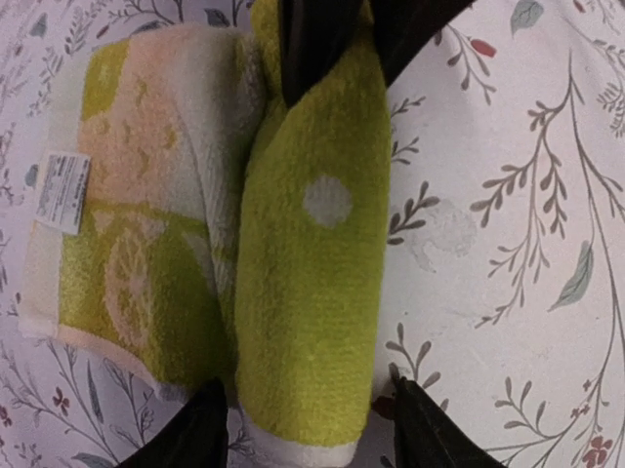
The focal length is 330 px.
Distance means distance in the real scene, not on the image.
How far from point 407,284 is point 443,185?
0.109ft

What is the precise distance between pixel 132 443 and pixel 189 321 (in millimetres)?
82

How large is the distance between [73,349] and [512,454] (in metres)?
0.183

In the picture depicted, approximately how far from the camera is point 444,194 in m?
0.099

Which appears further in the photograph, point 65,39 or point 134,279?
point 65,39

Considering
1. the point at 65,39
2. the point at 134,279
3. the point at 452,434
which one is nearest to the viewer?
the point at 452,434

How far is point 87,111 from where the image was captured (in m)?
0.105

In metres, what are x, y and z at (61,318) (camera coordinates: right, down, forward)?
(-0.093, 0.033, 0.097)

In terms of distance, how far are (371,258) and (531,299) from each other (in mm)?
69

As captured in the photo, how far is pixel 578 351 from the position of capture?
0.085 meters

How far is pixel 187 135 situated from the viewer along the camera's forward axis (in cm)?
9.4

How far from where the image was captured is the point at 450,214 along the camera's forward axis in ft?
0.323

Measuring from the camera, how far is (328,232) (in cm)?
6.0

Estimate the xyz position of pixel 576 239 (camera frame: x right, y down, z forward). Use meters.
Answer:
(0.092, 0.003, 0.090)

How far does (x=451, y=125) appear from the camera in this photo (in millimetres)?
101

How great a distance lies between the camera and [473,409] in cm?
9.0

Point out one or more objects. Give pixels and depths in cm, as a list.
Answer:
- yellow-green towel (312, 253): 6.0 cm

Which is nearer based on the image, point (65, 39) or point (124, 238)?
point (124, 238)
